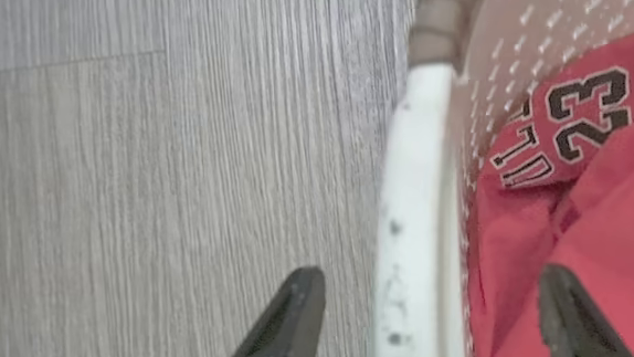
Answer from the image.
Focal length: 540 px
Pick the farther one: the spot at pixel (119, 35) or the spot at pixel (515, 273).
Answer: The spot at pixel (119, 35).
Pick the farther one: the spot at pixel (487, 195) or the spot at pixel (148, 95).
Answer: The spot at pixel (148, 95).
Pick the farther one: the spot at pixel (472, 34) or the spot at pixel (197, 349).
Answer: The spot at pixel (197, 349).
How far back from the lens is the spot at pixel (50, 175) (inches)?
Answer: Approx. 11.0 inches.
